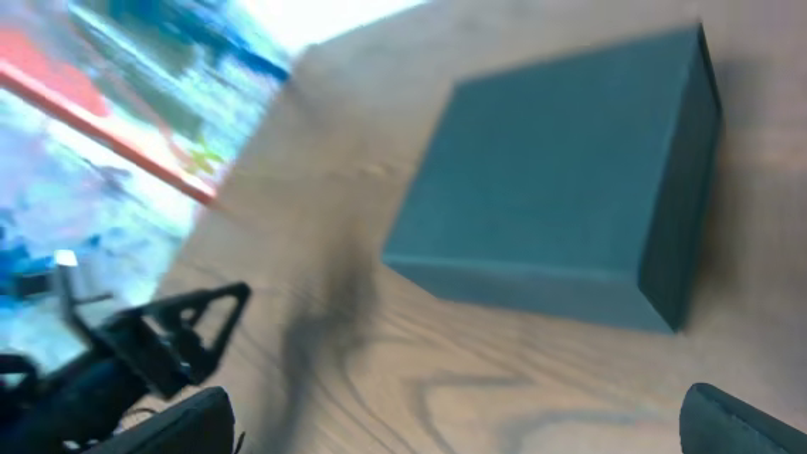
- camera depth of the box located at 549,219: 27.2 centimetres
- the box located at 549,219 real width: 20.8 centimetres
